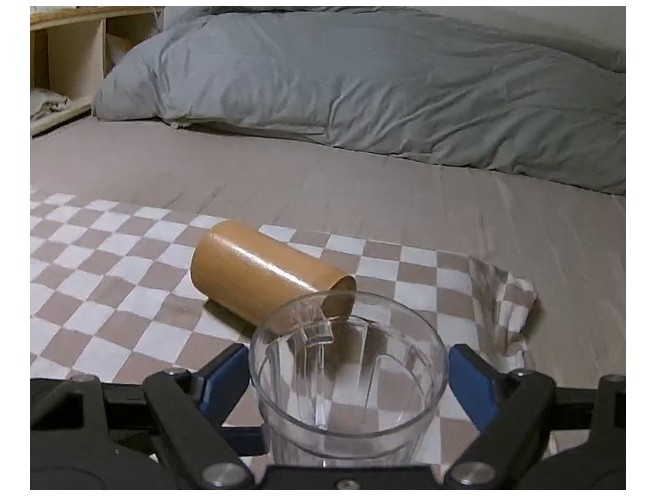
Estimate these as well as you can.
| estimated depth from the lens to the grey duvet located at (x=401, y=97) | 94cm |
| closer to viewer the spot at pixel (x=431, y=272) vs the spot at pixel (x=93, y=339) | the spot at pixel (x=93, y=339) |
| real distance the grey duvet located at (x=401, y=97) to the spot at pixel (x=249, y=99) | 36cm |
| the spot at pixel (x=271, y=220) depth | 67cm |
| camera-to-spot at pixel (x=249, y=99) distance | 95cm |
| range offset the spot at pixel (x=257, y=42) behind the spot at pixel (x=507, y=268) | 40cm |
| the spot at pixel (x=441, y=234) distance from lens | 67cm |
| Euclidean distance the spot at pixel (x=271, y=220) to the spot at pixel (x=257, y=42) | 59cm |
